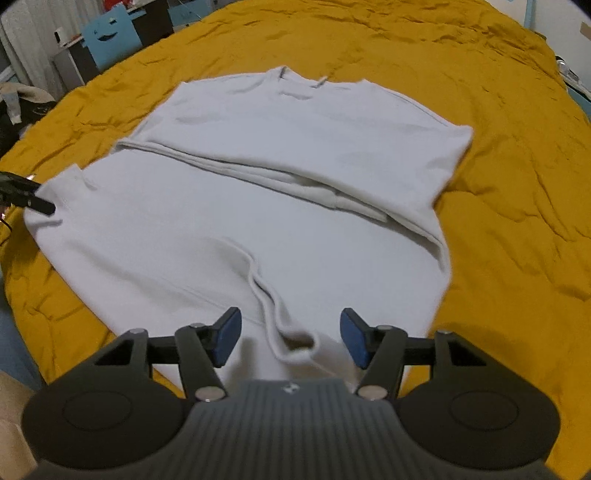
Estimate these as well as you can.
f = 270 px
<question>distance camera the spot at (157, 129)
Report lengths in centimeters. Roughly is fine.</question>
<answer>That's 38 cm.</answer>
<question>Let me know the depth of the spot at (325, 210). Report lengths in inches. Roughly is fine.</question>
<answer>Maybe 10 in.</answer>
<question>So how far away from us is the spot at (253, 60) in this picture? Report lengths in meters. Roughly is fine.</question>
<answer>0.52 m, roughly.</answer>
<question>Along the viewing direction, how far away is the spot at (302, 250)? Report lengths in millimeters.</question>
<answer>232 mm, roughly.</answer>
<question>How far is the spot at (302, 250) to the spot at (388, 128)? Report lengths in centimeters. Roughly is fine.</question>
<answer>About 22 cm.</answer>
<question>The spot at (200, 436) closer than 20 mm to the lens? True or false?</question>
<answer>false</answer>
